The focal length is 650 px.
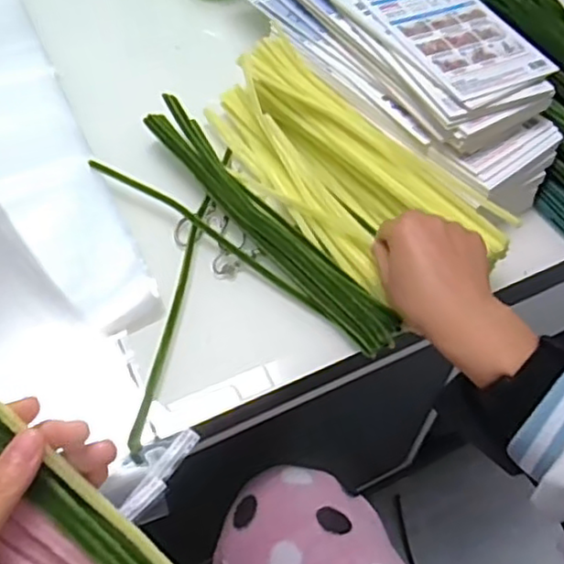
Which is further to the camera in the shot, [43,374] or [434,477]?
[434,477]

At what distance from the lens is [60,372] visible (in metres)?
0.46

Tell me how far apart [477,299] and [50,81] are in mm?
478

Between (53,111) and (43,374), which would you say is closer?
(43,374)

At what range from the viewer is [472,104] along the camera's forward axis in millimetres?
514

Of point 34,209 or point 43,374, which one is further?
point 34,209

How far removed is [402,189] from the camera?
0.52m

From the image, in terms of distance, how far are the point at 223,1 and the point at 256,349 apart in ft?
1.62

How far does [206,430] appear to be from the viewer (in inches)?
17.98

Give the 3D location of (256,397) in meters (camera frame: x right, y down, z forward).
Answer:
(-0.018, 0.083, 0.475)

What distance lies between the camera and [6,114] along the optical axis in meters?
0.61

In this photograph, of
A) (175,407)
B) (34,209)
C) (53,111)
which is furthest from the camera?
(53,111)

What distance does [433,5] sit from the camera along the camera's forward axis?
1.938 ft

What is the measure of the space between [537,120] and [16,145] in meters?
0.47

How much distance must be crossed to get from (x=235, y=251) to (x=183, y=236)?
0.05 m

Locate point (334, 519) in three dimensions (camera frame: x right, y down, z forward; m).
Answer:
(0.041, 0.183, 0.513)

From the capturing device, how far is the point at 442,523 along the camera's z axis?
94.1cm

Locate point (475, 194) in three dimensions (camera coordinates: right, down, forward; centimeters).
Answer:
(15.4, -7.0, 50.5)

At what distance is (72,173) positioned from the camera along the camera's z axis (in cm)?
56.6

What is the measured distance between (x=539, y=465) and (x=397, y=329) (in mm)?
147

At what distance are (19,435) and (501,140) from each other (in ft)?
1.47

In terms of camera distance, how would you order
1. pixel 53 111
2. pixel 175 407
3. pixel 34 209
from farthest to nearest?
1. pixel 53 111
2. pixel 34 209
3. pixel 175 407

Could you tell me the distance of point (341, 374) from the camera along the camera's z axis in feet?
1.60
